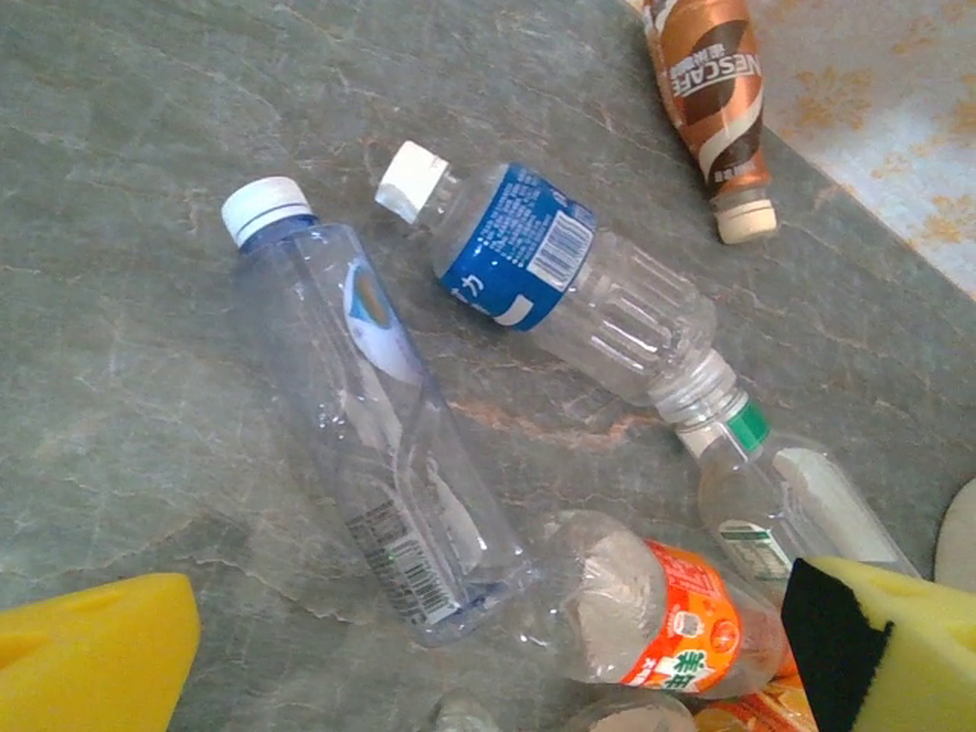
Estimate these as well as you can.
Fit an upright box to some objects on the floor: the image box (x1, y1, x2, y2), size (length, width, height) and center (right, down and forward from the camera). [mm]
clear plastic bottle: [223, 177, 532, 647]; [177, 48, 53]; [-52, 16, 230] mm
clear plastic bottle: [377, 142, 715, 406]; [155, 49, 64]; [19, -38, 274] mm

